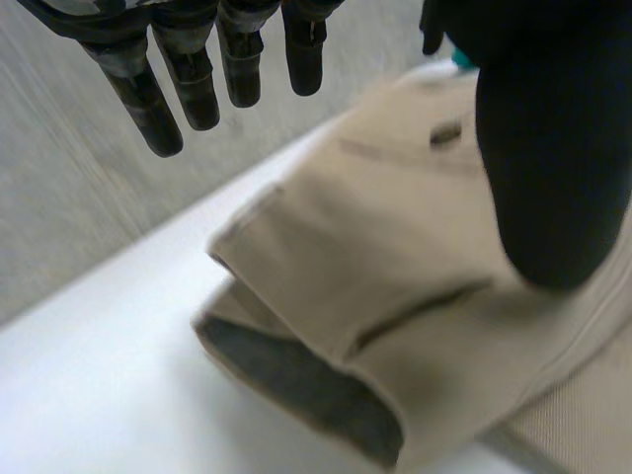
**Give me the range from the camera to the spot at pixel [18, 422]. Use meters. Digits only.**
0.249

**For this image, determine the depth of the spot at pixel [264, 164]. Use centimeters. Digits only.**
61.7

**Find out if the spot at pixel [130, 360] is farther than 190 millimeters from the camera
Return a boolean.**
True

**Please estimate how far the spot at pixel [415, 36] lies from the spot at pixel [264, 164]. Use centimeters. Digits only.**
48.9

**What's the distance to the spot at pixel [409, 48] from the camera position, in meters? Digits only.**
0.827

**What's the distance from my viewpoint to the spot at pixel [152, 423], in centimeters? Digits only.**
19.7

